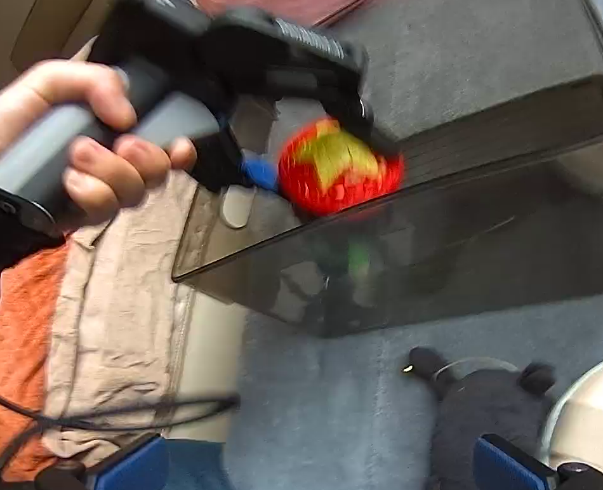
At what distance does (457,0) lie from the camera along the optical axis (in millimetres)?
481

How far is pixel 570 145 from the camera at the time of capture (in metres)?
0.151

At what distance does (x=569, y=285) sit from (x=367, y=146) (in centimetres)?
14.4

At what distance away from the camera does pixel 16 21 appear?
209.7 centimetres

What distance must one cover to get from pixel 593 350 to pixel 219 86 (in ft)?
0.820

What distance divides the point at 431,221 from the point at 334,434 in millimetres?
199

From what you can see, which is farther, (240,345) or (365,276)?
(240,345)

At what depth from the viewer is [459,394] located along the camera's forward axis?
0.221 meters

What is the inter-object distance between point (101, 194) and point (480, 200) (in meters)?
0.162

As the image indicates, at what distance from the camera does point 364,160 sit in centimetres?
28.4

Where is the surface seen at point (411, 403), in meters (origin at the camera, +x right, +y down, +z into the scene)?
(0.075, 0.106, 0.302)

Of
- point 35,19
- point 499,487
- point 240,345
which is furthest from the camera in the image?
point 35,19

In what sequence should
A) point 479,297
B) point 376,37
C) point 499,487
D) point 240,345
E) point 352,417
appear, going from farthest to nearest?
point 376,37 > point 240,345 > point 352,417 > point 479,297 > point 499,487

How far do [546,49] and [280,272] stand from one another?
303mm

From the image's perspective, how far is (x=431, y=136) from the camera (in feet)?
1.347

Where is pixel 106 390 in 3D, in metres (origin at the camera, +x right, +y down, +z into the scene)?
(-0.303, 0.212, 0.658)

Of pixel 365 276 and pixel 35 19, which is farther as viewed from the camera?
pixel 35 19

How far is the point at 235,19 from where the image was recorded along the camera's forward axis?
0.207 m

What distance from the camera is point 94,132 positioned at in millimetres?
198

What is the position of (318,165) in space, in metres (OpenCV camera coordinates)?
(0.010, -0.049, 0.287)

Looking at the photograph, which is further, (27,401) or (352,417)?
(27,401)

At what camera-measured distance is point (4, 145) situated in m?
0.190

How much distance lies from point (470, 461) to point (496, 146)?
0.252m
